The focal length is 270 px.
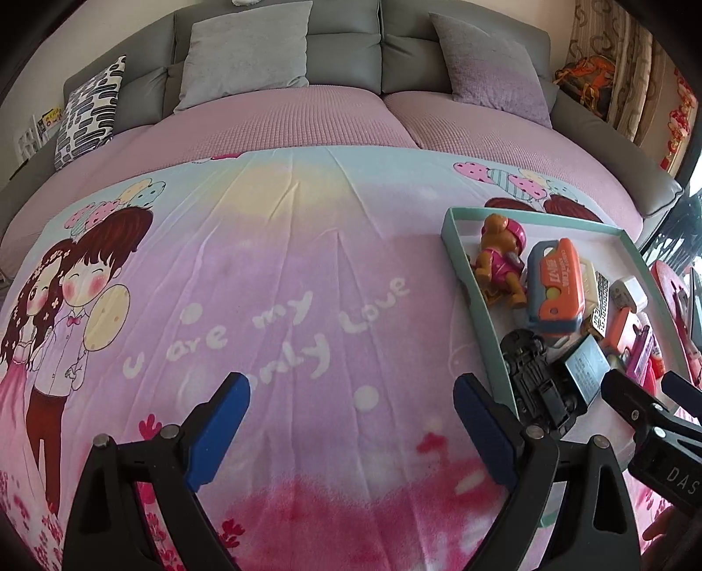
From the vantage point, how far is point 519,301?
0.15 m

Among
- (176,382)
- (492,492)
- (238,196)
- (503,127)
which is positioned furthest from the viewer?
(503,127)

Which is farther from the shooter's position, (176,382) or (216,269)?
(216,269)

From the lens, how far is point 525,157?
0.39 metres

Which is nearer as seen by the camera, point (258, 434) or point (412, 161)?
point (258, 434)

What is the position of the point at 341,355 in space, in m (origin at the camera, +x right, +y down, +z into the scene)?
(-0.005, 0.032, 0.158)

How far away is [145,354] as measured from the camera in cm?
14.8

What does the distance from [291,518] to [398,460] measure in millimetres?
65

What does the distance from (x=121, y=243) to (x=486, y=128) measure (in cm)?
63.8

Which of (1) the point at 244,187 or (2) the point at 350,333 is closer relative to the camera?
(2) the point at 350,333

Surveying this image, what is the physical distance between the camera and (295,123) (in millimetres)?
380

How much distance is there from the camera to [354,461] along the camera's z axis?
12.3 cm

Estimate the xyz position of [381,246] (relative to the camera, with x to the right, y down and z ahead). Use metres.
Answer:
(0.025, -0.044, 0.206)

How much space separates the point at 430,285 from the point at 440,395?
7.9cm

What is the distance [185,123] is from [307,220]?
519 mm

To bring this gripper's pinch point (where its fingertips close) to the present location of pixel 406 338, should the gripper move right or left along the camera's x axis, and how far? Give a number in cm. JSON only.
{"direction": "right", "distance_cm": 3.6}

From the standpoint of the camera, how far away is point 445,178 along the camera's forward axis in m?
0.27

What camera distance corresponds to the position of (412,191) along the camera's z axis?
0.25 metres

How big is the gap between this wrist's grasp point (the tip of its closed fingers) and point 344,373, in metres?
0.02

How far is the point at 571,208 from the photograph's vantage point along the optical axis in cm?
26.4

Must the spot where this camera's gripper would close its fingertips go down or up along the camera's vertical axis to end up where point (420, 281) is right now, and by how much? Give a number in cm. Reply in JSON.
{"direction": "up", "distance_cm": 5.0}

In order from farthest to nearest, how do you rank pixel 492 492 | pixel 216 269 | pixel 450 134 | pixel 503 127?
pixel 503 127
pixel 450 134
pixel 216 269
pixel 492 492

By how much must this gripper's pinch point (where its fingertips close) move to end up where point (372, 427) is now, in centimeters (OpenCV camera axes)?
(1.2, 3.2, 0.4)

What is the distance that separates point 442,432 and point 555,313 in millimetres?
95

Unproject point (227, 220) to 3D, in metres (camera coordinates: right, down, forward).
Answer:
(-0.111, -0.074, 0.220)

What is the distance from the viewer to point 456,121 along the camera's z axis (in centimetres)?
43.3

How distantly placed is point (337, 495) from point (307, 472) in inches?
0.77
